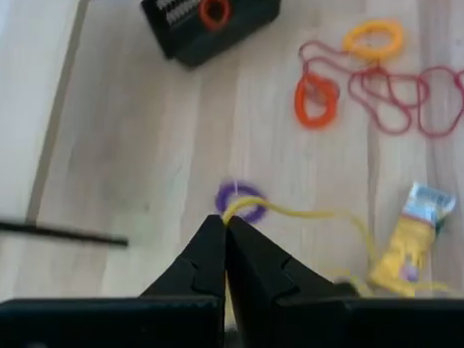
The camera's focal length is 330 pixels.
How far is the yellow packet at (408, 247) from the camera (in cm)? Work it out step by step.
Physical span ≈ 9.4 cm
Endpoints: (389, 290), (435, 190)
Span in the image = sqrt((435 - 389)^2 + (290 - 190)^2) = 110 px
Distance from the camera = focal length * physical span / span in the image = 330 * 9.4 / 110 = 28.2 cm
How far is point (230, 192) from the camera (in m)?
0.363
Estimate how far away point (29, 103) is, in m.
0.306
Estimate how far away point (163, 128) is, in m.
0.422
